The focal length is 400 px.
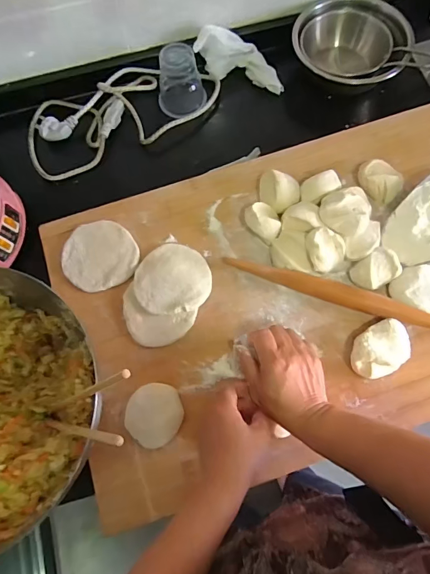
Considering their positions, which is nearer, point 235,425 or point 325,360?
point 235,425

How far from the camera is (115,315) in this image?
503 mm

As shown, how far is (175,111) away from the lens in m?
0.625

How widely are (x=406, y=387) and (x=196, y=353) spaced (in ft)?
0.818

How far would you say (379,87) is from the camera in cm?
63.4

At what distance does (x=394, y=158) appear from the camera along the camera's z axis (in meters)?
0.570

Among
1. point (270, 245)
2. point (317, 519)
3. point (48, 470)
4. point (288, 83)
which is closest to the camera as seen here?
point (317, 519)

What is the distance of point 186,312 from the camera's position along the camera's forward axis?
1.618 feet

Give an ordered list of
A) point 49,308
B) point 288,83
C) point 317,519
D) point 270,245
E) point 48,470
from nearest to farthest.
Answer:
point 317,519, point 48,470, point 49,308, point 270,245, point 288,83

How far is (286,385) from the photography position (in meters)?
0.413

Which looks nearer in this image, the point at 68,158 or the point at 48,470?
the point at 48,470

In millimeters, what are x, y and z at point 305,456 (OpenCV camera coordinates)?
(100, 188, 442)

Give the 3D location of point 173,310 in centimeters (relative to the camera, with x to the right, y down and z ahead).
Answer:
(-5.1, 3.0, 49.5)

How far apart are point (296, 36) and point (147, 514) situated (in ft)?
2.180

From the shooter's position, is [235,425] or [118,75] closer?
[235,425]

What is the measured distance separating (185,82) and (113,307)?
0.349 meters

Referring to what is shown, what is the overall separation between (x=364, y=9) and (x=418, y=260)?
37.9 centimetres

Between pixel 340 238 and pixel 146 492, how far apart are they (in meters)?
0.371

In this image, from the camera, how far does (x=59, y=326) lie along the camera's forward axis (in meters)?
0.469

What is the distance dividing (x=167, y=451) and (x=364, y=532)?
21.4cm

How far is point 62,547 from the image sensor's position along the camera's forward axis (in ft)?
3.518

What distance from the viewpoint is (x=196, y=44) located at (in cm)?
60.0

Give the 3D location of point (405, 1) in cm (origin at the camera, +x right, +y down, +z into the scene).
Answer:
(30.3, -45.5, 63.8)
